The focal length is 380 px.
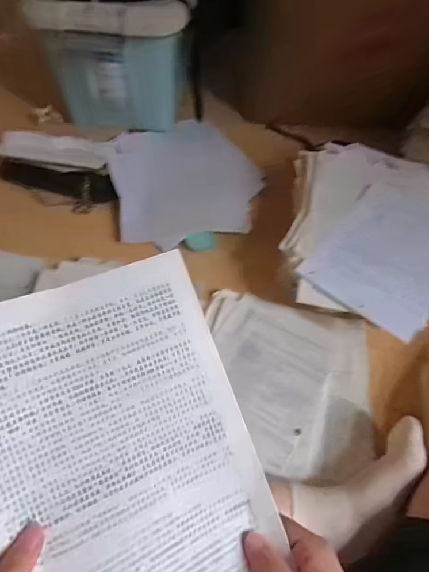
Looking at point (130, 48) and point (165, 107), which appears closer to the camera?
point (130, 48)

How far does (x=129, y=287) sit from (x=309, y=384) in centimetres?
40.5

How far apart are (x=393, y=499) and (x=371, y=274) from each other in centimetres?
31.0

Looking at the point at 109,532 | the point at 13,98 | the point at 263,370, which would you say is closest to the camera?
the point at 109,532

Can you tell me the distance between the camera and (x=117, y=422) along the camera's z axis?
284mm

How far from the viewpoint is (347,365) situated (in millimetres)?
616

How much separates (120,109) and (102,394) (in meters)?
0.797

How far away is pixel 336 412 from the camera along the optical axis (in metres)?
0.577

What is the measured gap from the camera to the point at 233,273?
0.698 metres

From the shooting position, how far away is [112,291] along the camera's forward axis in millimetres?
294

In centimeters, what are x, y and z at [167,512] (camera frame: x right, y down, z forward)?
(-3.5, 16.6, 27.9)

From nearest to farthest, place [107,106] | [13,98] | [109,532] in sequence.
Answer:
[109,532], [107,106], [13,98]

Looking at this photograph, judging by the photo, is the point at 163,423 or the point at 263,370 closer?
the point at 163,423

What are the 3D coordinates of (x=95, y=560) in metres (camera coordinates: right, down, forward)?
(-0.081, 0.186, 0.258)

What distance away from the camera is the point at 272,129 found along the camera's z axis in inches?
39.10

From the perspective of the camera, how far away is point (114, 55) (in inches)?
31.38

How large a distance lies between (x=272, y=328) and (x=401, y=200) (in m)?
0.317

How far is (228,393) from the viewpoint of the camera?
0.997 feet

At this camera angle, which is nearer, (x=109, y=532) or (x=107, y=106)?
(x=109, y=532)

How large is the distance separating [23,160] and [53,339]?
59.9 centimetres

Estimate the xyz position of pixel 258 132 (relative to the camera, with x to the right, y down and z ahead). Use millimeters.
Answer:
(114, -400, 991)

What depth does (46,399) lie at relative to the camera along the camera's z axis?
27.1 cm

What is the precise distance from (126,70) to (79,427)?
2.614 feet
